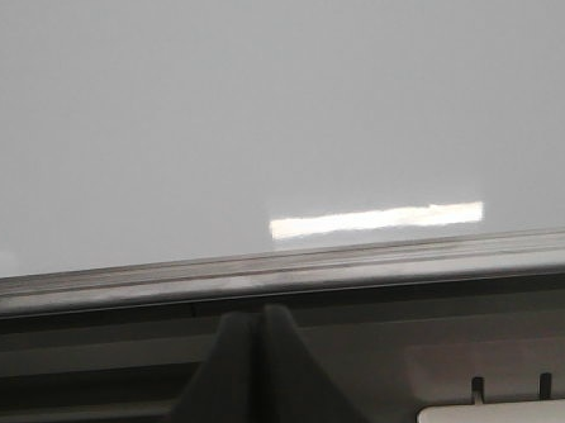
In this image, which is closer: pixel (542, 239) or pixel (294, 399)? Answer: pixel (294, 399)
How far into the scene is pixel (280, 329), counting from the camera? (Unit: centimeters) Leave out the unit. Answer: 10.3
Please report the distance between the lens and the whiteboard @ (228, 63). (Unit: centimeters) Leave out the unit. Answer: 31.5
Compute the depth of pixel (483, 261) in camera coordinates. (Unit: centimeters) Leave out the unit. Answer: 30.6
How far away from the viewer does pixel (473, 82) sit? (Unit: centimeters) Leave out the unit. Answer: 30.3
Say the depth of pixel (564, 38). (Unit: centimeters) Leave out the unit. Answer: 29.6
